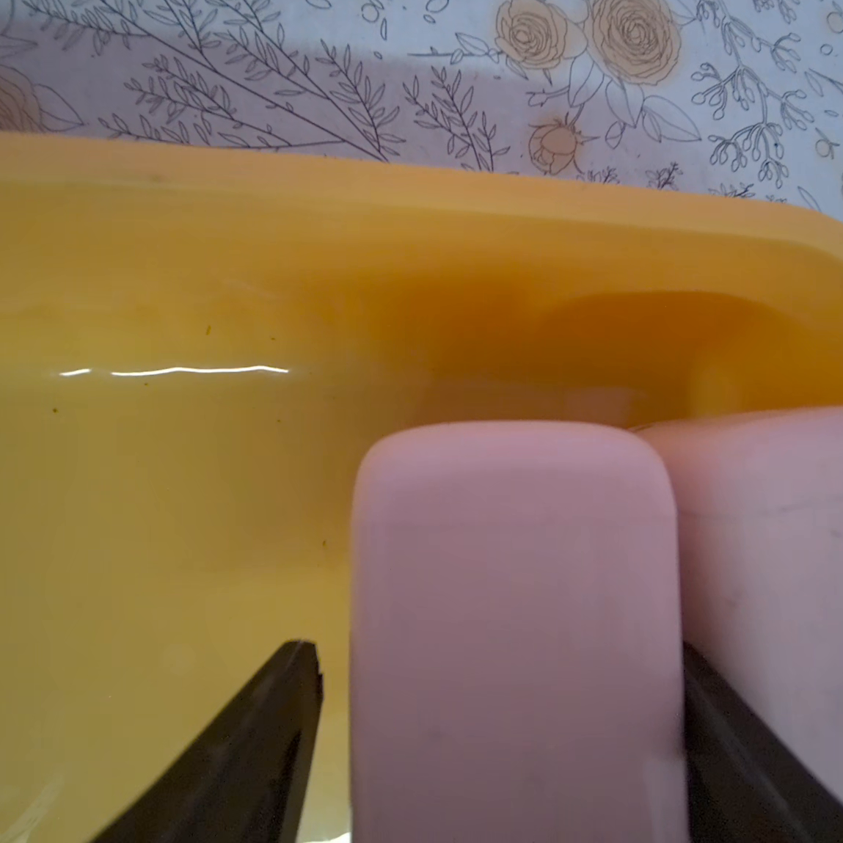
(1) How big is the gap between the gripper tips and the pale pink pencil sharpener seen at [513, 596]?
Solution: 30 mm
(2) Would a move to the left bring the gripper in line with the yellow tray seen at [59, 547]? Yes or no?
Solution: yes
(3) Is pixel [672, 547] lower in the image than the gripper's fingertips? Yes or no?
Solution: no
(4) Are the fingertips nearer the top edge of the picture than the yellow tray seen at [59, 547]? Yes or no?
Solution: no
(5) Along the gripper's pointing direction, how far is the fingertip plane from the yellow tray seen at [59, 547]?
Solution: 36 mm
